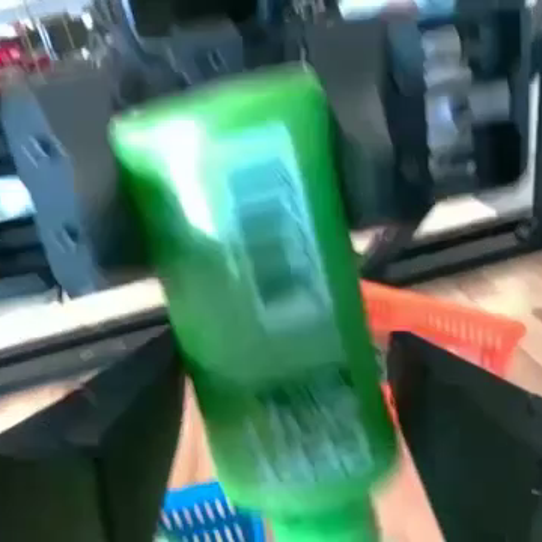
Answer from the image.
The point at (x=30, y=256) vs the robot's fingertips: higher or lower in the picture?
The point at (x=30, y=256) is higher in the picture.
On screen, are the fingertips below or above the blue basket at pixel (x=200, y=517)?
In the picture, the fingertips are above the blue basket at pixel (x=200, y=517).
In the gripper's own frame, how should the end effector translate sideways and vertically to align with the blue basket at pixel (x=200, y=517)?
Move the gripper 38 mm left and 188 mm down.
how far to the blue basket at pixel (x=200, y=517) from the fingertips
234 mm, roughly.
